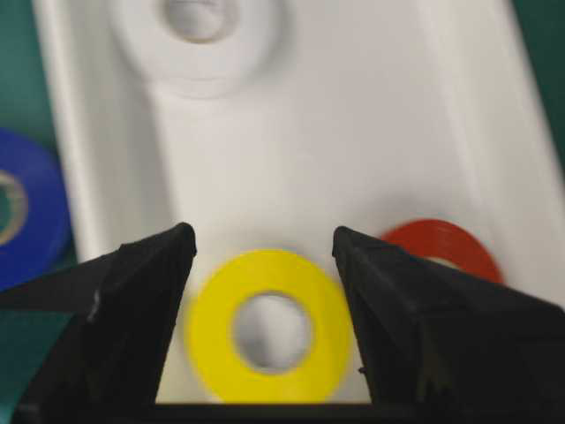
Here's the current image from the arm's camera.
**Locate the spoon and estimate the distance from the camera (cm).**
I don't see any spoon in this image.

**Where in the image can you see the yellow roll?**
(267, 327)

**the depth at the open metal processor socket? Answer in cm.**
This image doesn't seem to have an open metal processor socket in it.

